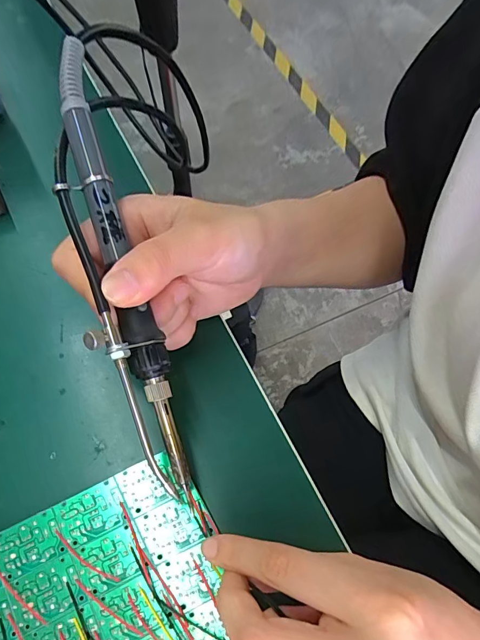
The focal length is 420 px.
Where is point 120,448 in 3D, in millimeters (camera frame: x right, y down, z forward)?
(-68, 74, 217)

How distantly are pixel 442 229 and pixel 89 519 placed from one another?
27.1 centimetres

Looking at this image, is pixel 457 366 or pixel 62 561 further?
pixel 457 366

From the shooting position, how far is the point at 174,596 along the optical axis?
0.164m

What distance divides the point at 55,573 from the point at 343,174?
1.471 metres

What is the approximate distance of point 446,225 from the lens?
0.296 m

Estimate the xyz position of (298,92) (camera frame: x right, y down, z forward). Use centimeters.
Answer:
(16.6, -67.2, 168.8)

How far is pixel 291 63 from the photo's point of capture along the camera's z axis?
70.18 inches

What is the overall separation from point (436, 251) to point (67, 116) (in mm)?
227

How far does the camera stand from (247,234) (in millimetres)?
226

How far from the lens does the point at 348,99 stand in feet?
5.560

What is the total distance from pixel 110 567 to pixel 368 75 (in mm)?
1864

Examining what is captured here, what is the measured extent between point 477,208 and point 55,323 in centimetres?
25.2

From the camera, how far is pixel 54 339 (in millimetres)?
256

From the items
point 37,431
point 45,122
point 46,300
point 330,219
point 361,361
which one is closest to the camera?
point 37,431

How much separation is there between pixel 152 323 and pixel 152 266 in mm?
25

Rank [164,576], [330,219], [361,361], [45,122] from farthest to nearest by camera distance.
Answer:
1. [361,361]
2. [45,122]
3. [330,219]
4. [164,576]

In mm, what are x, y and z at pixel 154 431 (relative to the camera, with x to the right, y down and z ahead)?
(-47, 63, 214)

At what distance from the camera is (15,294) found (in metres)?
0.275

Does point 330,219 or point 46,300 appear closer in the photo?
point 46,300

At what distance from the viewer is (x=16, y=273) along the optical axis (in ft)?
0.933

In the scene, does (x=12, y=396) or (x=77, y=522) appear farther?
(x=12, y=396)

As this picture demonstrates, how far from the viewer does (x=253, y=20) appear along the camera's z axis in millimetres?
1925
